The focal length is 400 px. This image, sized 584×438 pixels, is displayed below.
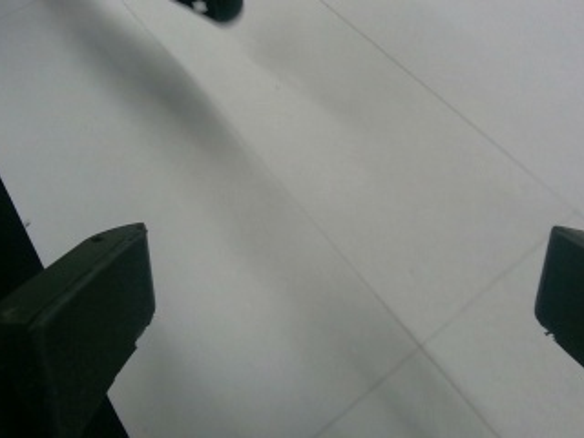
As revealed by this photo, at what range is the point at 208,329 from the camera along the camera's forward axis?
6.55 inches

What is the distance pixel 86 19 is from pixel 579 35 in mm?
286

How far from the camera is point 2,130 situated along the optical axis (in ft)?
0.721

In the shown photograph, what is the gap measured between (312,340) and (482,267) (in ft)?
0.254

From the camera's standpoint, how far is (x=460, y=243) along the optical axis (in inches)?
6.65

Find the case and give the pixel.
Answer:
(210,6)

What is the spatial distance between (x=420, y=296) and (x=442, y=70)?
122 millimetres

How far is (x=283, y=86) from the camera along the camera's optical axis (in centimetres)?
21.2

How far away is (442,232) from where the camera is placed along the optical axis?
0.563ft

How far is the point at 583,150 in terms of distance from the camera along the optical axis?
0.180 m

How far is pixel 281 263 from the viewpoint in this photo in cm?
17.4

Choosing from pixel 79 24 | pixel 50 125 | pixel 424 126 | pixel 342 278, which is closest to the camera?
pixel 342 278

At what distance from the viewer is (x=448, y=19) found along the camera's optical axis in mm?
220

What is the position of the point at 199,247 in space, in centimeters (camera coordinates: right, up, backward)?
(-4.1, -1.3, -18.1)

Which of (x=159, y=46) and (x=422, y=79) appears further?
(x=159, y=46)

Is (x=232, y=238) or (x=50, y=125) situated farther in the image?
(x=50, y=125)

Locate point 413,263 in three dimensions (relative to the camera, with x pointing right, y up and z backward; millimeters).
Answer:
(52, -19, -168)

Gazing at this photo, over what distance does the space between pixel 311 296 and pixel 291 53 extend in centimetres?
13.6
